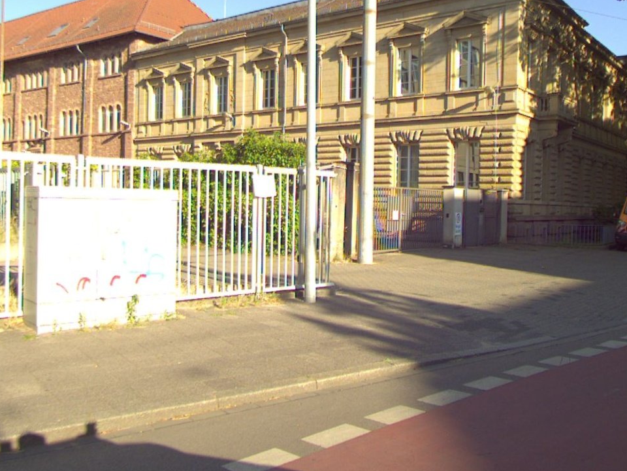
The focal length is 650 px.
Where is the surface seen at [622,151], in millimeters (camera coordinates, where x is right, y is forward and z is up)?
(19454, 41854, 5127)

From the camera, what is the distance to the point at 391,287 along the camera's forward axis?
38.5 feet

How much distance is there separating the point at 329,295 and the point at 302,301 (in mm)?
698

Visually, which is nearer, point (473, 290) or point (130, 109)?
point (473, 290)

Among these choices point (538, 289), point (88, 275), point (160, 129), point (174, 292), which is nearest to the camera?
point (88, 275)

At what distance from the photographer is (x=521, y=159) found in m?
25.9

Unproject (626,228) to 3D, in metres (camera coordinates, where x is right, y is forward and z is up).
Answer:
(11.41, 24.34, 0.27)

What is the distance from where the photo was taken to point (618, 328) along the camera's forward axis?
8.76 m

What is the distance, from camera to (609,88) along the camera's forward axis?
3934 centimetres

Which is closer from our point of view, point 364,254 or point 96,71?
point 364,254

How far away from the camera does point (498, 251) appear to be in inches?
810

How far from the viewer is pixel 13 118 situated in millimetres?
48137

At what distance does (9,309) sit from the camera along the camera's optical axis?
7132 mm

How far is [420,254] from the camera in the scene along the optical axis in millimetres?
17937

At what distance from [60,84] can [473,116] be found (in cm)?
3081

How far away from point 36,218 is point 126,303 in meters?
1.39

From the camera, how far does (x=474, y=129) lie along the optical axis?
26736 mm

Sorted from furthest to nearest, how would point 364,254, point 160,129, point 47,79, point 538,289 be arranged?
point 47,79
point 160,129
point 364,254
point 538,289

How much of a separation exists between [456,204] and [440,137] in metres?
6.51

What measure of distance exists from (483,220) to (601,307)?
13788 mm

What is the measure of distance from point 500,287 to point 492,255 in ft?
21.1

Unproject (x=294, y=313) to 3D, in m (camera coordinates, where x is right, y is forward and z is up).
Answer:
(-0.26, 8.58, -0.99)

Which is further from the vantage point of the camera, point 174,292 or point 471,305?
point 471,305
